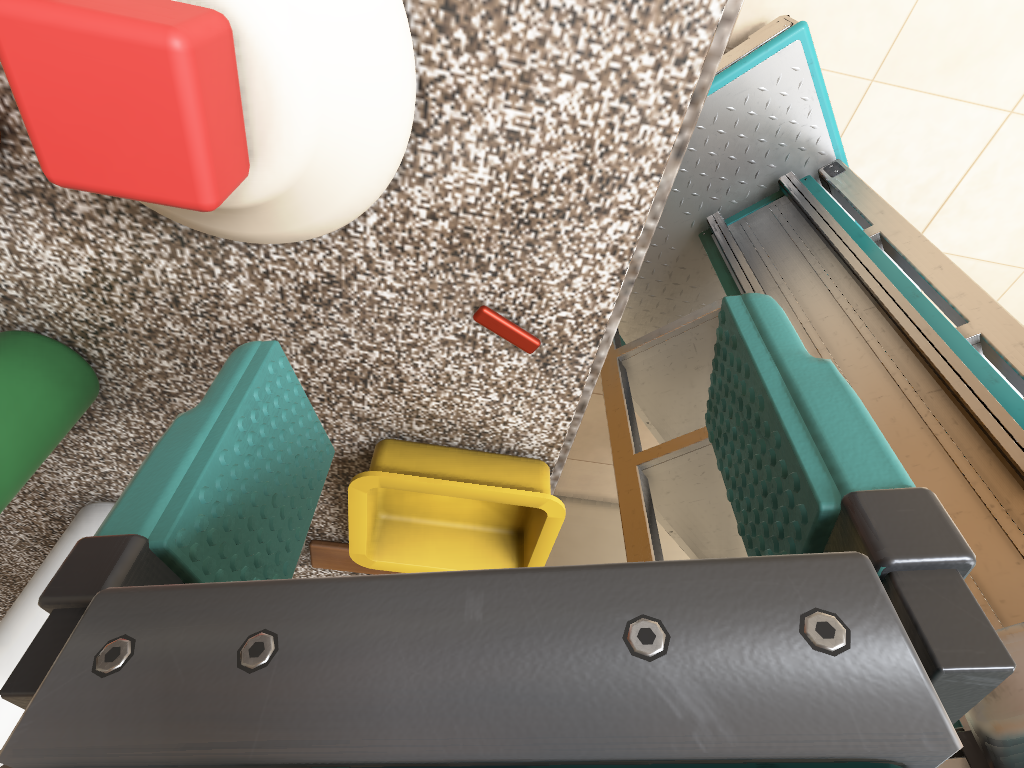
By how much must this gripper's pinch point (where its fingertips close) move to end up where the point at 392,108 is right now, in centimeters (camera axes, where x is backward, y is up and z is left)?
(-11.5, 12.1, 5.0)

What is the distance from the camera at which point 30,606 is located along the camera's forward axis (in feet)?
1.30

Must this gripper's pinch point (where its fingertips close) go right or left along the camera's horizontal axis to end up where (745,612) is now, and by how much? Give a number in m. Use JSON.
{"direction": "right", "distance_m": 0.027}

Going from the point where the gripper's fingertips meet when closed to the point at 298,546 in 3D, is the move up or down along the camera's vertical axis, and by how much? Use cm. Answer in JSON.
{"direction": "down", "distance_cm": 3.7}

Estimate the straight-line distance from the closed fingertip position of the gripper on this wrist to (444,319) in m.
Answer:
0.21

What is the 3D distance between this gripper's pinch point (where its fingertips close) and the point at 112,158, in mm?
164

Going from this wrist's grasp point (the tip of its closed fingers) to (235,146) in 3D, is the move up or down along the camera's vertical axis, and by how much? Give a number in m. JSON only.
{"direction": "up", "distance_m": 0.089}

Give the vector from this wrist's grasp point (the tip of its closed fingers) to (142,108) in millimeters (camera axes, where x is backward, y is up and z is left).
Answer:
(-47, 88, 116)

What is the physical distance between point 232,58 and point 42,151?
0.231ft

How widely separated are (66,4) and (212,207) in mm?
65

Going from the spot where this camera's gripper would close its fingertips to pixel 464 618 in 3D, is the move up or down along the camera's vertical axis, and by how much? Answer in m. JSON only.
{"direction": "down", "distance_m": 0.027}

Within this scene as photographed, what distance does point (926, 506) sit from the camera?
71 mm

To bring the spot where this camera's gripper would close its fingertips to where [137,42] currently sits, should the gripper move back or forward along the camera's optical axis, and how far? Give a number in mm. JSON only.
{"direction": "forward", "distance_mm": 35}

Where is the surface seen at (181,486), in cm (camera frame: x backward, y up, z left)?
(-9.4, -1.7, 5.6)

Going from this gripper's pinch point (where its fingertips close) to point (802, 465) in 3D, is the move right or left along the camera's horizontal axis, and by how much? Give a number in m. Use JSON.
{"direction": "right", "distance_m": 0.044}

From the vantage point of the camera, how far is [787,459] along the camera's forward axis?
3.37 inches

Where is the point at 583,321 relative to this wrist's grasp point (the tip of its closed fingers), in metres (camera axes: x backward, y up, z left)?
(-0.203, 0.037, -0.045)

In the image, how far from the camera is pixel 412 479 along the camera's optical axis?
1.209 ft

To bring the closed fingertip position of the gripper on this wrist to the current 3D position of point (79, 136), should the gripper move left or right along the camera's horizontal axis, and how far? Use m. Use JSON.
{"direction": "left", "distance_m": 0.141}

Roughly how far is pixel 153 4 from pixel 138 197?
6.2 cm
